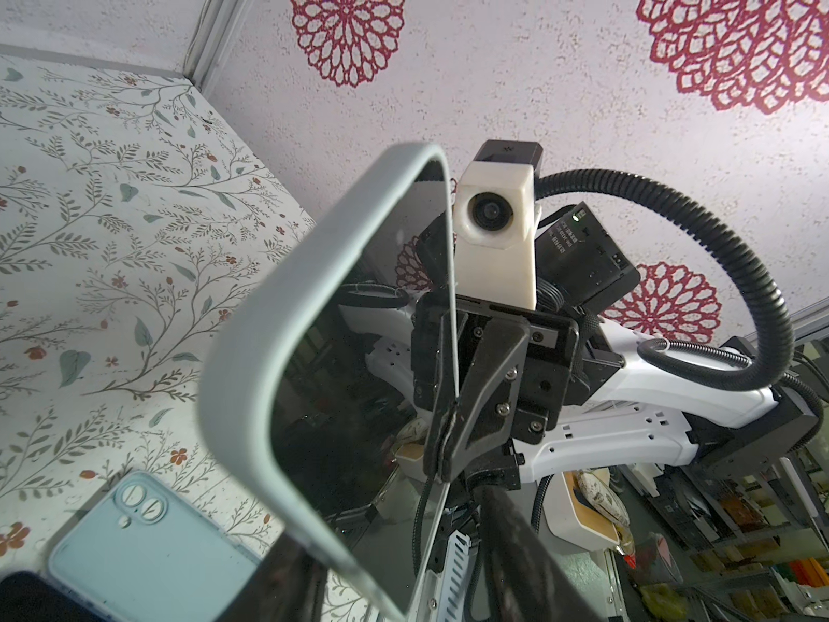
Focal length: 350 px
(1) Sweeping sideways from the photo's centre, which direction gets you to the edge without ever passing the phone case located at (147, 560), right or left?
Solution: right
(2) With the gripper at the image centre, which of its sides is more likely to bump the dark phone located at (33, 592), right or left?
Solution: left
